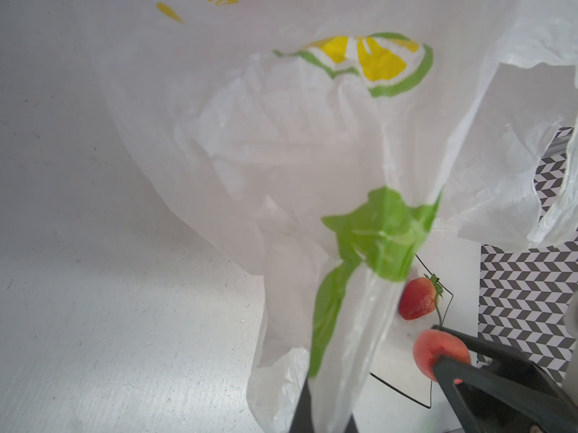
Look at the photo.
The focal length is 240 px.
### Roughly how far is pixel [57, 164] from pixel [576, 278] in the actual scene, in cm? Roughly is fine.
94 centimeters

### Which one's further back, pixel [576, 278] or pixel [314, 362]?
pixel [576, 278]

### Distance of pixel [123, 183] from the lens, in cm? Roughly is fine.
22 centimeters

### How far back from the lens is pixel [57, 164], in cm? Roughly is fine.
20 centimeters

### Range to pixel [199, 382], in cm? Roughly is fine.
23 centimeters

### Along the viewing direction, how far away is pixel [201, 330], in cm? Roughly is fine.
24 centimeters

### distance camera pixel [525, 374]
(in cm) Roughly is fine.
17 centimeters

